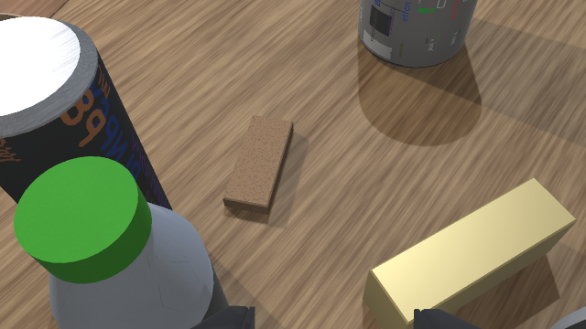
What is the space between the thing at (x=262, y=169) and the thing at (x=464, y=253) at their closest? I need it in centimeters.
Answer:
6.8
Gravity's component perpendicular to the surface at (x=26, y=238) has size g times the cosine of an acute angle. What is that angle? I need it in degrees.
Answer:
0
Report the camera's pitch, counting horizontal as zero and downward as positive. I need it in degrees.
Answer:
56
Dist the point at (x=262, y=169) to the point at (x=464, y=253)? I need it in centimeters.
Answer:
11.8
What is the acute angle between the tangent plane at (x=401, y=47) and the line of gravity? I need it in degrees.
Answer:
0
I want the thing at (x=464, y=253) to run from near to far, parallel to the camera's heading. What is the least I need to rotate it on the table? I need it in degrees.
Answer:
63
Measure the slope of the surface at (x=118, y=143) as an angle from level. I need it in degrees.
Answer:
90
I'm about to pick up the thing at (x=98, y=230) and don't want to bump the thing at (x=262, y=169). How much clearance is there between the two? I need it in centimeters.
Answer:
5.4
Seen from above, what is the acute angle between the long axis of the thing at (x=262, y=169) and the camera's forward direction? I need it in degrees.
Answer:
16
